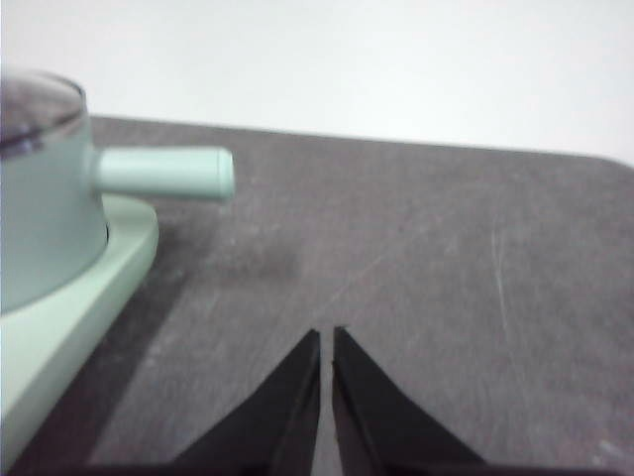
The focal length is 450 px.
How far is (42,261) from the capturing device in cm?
24.1

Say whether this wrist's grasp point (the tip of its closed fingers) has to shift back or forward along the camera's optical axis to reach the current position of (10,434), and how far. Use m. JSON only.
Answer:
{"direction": "forward", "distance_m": 0.065}

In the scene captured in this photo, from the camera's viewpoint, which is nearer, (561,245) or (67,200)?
(67,200)

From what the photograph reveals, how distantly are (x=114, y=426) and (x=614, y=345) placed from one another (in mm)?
336

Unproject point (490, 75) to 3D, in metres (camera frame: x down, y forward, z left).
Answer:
(-0.233, 0.650, -0.240)

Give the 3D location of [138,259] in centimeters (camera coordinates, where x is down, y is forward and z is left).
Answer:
(1.5, 30.1, 12.6)

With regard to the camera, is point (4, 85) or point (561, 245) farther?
point (561, 245)

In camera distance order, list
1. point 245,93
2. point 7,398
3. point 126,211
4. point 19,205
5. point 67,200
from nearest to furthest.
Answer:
point 7,398 < point 19,205 < point 67,200 < point 126,211 < point 245,93

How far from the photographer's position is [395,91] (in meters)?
0.671

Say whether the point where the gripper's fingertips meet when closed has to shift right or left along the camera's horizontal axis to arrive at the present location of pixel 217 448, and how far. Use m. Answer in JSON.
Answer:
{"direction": "left", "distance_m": 0.018}

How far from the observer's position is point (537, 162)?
0.665m

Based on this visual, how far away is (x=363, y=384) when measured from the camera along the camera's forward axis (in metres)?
0.090

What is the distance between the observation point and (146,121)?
28.19 inches

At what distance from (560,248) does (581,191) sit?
0.176 meters

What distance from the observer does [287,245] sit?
1.379 feet

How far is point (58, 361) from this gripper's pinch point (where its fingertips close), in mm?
168

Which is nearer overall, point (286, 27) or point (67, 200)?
point (67, 200)

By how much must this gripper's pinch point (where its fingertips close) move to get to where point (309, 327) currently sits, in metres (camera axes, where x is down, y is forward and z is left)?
(0.037, 0.201, 0.012)

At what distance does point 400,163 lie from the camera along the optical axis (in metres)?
0.626

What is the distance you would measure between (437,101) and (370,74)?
0.108 m

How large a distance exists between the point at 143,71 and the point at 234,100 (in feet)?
0.468

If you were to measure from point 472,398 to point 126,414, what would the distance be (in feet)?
0.670

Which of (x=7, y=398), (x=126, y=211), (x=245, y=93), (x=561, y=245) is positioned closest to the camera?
(x=7, y=398)

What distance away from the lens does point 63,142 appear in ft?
0.774

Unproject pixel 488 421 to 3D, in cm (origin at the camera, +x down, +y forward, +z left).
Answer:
(10.9, 26.3, -9.6)

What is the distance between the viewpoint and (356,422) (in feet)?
0.273

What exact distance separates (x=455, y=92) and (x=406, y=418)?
0.661 metres
